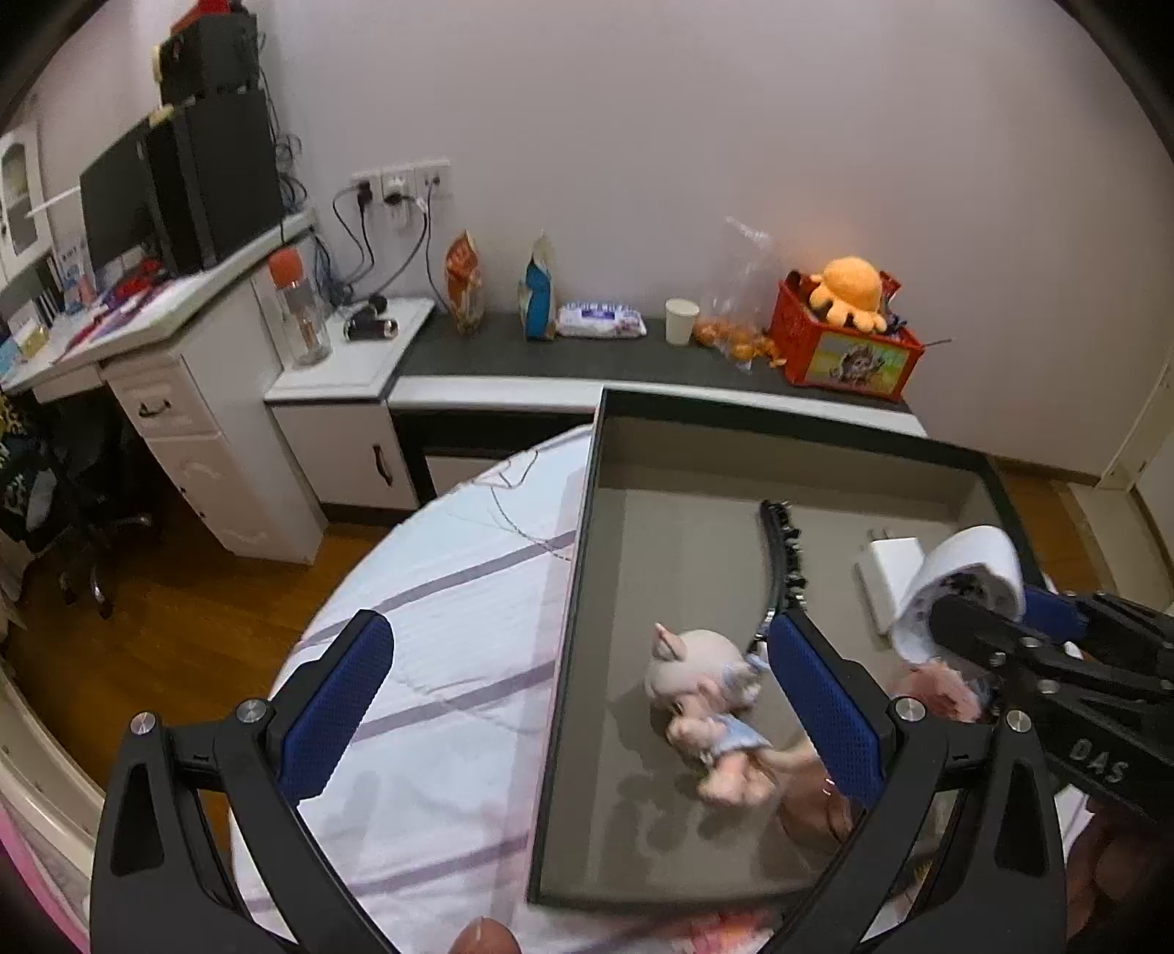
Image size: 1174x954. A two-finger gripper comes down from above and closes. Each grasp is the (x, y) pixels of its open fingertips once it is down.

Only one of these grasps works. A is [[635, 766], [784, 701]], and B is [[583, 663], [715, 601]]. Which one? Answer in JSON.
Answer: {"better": "A", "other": "blocked"}

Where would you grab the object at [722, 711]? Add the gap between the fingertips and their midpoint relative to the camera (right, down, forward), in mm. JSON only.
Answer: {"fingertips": [[634, 760], [775, 681]], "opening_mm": 68, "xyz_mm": [53, 94, 156]}

